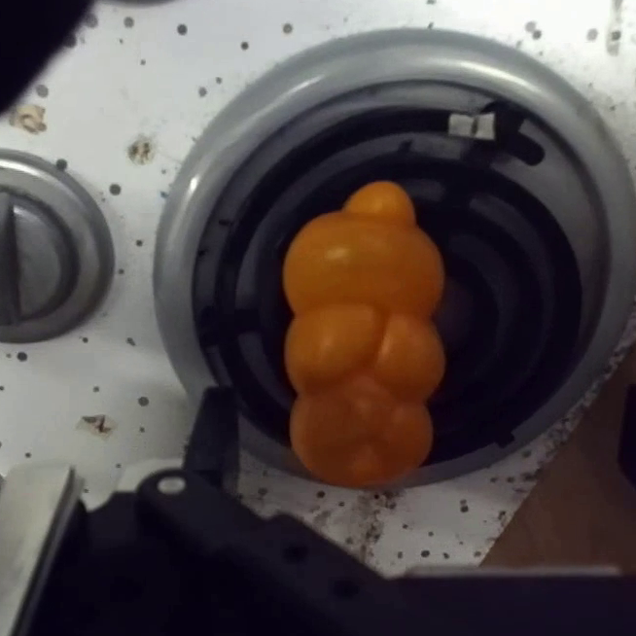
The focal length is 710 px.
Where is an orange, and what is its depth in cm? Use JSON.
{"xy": [366, 339], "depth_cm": 16.7}
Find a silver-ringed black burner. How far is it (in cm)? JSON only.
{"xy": [517, 280], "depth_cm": 19.3}
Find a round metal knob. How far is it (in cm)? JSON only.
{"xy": [6, 247], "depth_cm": 18.2}
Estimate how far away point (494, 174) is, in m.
0.18
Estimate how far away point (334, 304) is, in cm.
17.0
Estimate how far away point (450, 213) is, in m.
0.19
